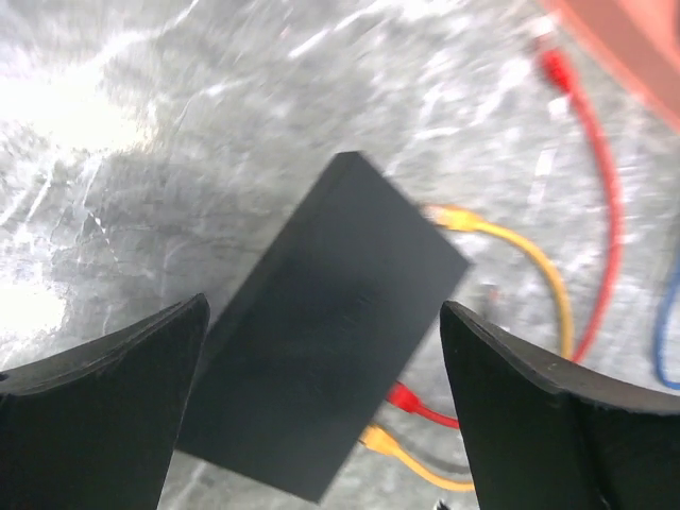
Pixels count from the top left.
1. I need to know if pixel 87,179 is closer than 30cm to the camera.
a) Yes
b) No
a) Yes
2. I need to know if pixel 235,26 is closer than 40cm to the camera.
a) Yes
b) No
a) Yes
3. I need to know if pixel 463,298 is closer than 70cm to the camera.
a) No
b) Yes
b) Yes
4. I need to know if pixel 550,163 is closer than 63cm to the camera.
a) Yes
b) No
a) Yes
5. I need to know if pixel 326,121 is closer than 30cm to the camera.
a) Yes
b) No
a) Yes
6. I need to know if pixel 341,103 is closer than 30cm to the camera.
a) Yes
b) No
a) Yes
